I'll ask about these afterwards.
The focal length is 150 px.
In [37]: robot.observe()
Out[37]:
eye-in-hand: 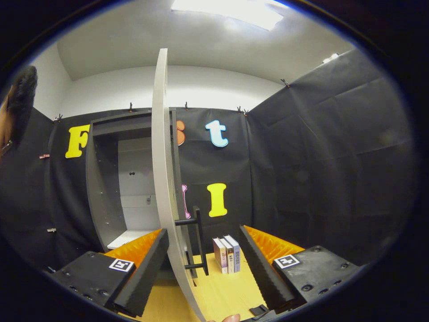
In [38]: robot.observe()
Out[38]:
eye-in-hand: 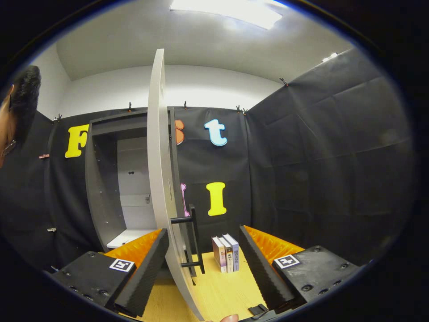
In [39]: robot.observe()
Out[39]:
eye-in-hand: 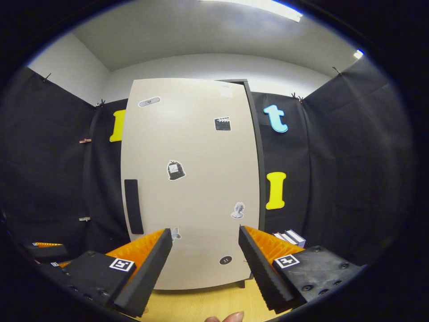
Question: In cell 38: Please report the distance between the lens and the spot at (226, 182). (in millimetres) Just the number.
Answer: 1170

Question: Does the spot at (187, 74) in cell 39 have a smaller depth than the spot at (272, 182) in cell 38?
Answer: nope

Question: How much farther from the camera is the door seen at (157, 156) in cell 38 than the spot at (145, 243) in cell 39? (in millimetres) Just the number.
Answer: 46

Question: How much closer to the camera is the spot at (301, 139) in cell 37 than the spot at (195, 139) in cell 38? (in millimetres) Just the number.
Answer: 392

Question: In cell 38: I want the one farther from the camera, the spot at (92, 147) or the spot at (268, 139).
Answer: spot at (268, 139)

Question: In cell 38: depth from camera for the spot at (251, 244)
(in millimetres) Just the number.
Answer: 98

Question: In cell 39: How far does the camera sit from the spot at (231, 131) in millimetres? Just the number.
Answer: 382

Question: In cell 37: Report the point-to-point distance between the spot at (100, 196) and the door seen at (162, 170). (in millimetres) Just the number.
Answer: 543

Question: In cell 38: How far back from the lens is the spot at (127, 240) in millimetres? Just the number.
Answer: 477

